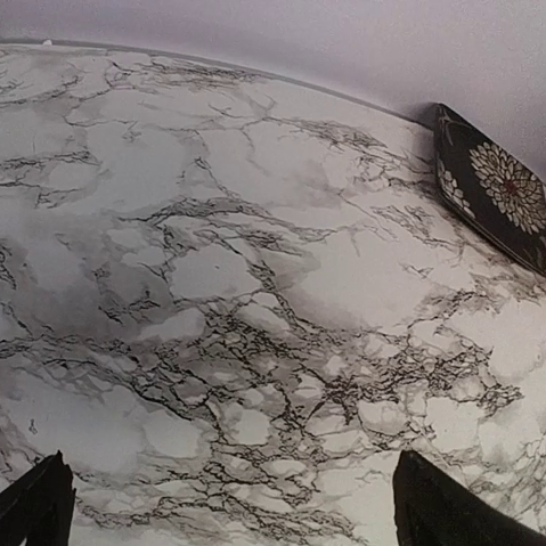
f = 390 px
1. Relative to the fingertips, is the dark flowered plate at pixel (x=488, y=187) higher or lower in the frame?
higher
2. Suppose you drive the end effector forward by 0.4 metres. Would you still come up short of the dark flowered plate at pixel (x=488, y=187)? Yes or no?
no
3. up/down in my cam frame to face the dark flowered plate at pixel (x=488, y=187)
up
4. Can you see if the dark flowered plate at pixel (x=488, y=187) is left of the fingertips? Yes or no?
no
